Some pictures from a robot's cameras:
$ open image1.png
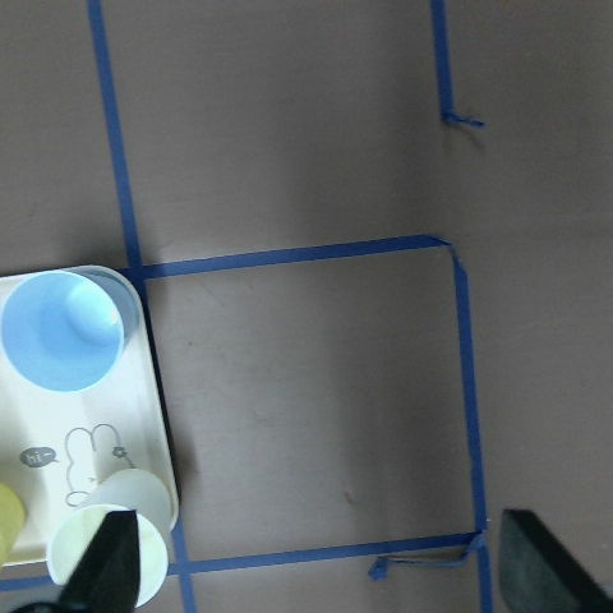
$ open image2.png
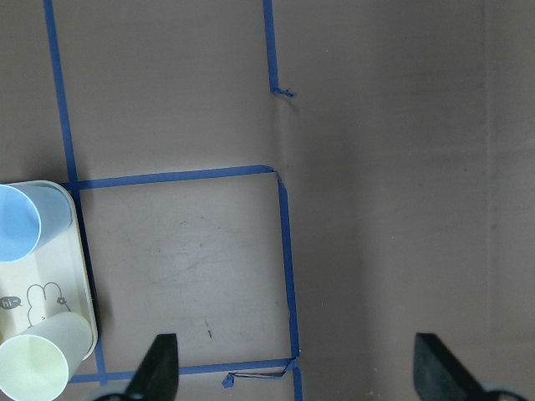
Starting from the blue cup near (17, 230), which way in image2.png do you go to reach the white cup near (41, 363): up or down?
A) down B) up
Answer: A
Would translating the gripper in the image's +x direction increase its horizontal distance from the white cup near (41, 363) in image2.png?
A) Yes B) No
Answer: A
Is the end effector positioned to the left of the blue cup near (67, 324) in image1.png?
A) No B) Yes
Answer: A
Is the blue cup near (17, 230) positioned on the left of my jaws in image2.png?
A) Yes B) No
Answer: A
